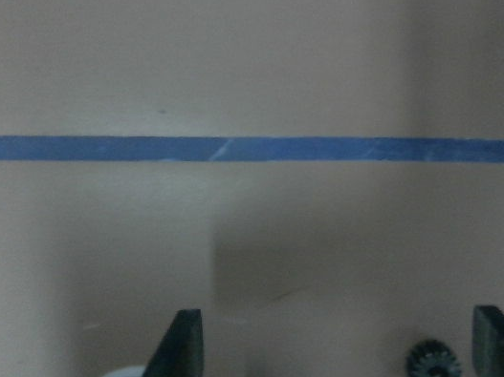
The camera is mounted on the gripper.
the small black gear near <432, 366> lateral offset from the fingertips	Right by 0.044 meters
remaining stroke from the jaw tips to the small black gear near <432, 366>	0.026 meters
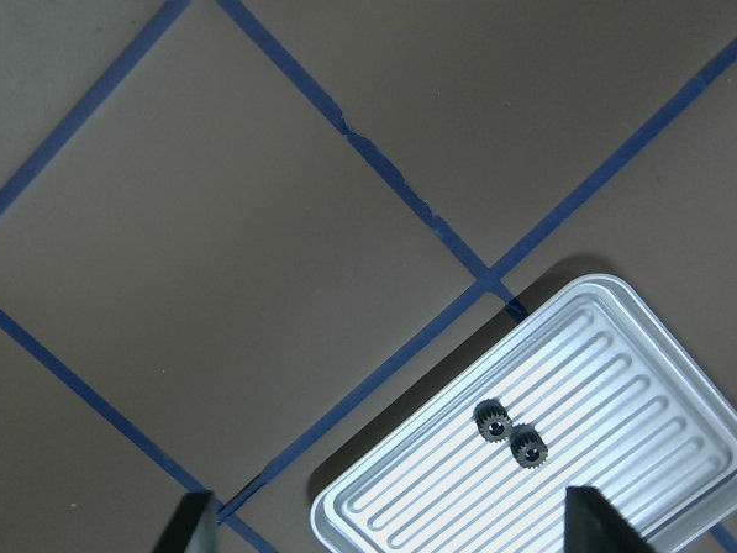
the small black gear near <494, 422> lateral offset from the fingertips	Right by 0.083 meters
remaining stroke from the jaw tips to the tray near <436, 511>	0.223 meters
